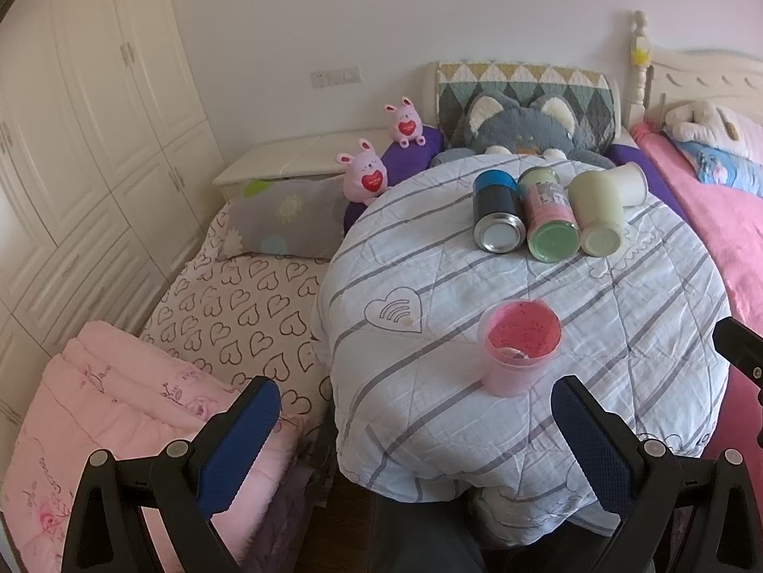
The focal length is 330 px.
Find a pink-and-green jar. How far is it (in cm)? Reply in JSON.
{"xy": [548, 215], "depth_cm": 35.1}
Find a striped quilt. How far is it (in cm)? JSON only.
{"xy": [607, 317], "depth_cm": 31.4}
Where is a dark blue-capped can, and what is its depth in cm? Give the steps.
Location: (495, 210)
Endpoints: (473, 212), (522, 211)
Size in the image = sqrt((522 - 473)^2 + (212 - 211)^2) = 49 px
Actual size ≈ 6.0 cm
Distance from the camera = focal length * actual size / size in the image = 330 * 6.0 / 49 = 40.4 cm
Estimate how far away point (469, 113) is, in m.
1.011
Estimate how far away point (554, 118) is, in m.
0.911
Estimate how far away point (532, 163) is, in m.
0.561
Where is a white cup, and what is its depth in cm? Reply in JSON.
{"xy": [631, 183], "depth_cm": 39.8}
